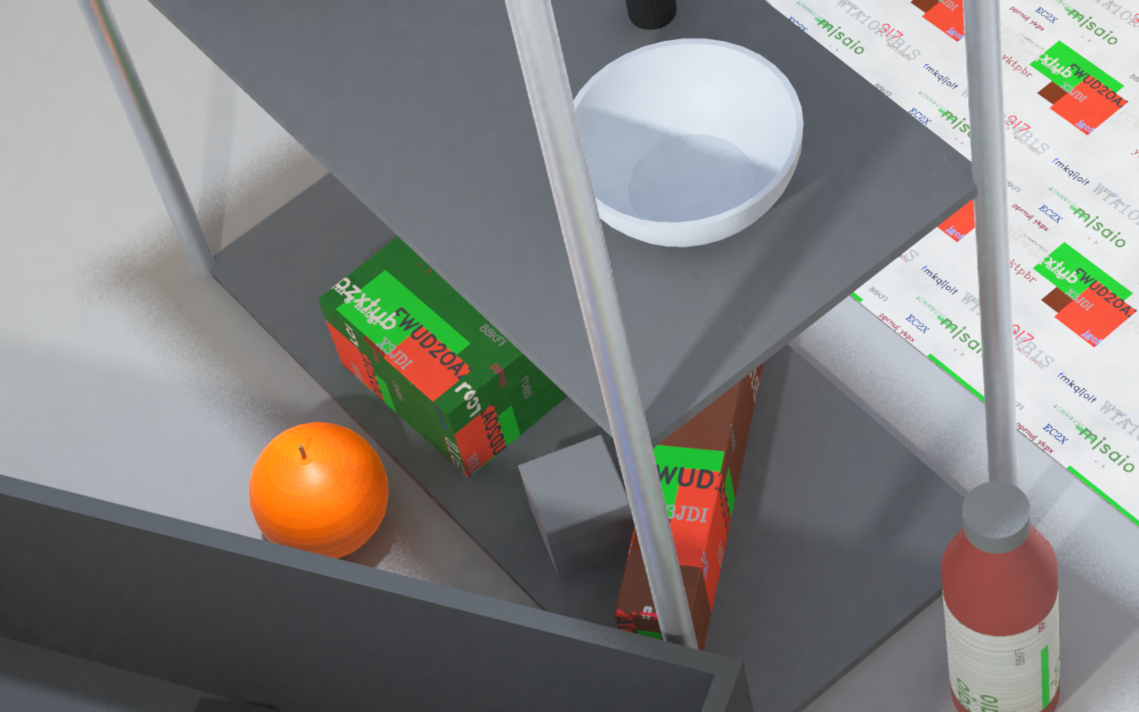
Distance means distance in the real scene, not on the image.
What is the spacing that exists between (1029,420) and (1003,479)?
1.219 metres

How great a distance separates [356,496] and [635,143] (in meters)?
0.311

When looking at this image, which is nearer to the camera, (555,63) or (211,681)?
(555,63)

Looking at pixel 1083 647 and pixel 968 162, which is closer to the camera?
pixel 968 162

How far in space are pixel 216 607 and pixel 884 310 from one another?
4.600 feet

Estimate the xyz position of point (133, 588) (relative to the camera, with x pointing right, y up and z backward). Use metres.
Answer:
(-0.212, -0.113, -1.402)

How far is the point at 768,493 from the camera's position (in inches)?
58.80

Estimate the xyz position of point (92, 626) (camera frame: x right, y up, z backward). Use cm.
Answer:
(-24.2, -13.7, -146.1)

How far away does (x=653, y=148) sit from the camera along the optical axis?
49.24 inches

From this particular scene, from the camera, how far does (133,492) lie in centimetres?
156.1

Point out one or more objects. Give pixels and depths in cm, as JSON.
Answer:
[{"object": "bowl", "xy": [689, 140], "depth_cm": 125.0}, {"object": "box", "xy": [434, 358], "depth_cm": 149.6}]

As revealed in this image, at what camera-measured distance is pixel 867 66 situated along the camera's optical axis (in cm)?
286.9

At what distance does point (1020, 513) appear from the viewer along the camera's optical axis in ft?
4.192

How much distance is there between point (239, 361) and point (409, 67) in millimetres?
344

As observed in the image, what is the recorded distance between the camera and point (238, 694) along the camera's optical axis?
1.467m

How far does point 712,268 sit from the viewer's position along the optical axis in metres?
1.214

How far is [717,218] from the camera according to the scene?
1179 mm

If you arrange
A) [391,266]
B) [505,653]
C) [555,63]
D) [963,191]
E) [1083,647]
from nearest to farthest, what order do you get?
1. [555,63]
2. [963,191]
3. [505,653]
4. [1083,647]
5. [391,266]
